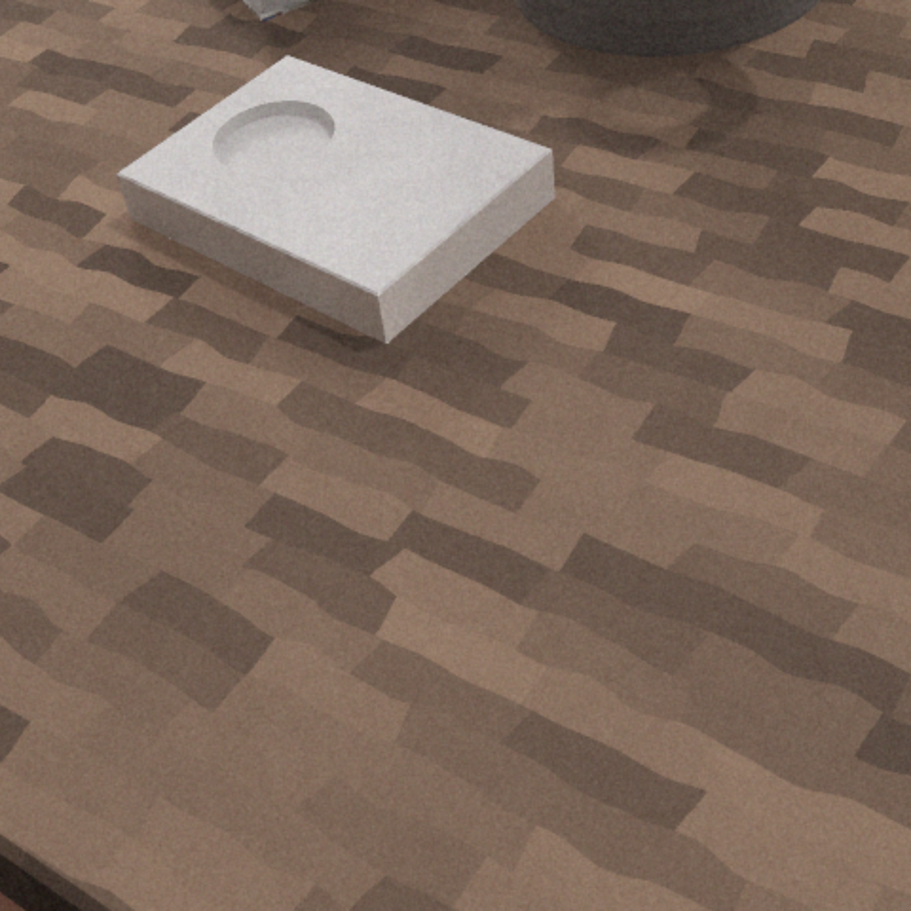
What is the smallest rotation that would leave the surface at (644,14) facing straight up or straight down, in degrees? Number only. 83
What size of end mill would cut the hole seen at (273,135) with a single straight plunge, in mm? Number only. 28
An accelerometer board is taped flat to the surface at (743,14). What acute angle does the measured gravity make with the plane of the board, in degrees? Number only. 8
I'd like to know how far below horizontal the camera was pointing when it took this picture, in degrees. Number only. 46
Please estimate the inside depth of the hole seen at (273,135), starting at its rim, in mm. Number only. 4
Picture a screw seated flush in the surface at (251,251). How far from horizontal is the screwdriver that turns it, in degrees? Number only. 0
